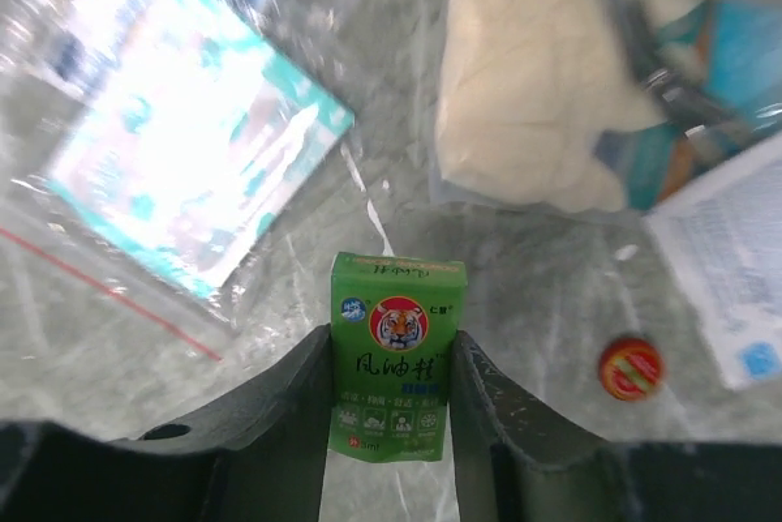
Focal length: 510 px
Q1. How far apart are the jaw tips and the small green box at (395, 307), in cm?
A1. 2.2 cm

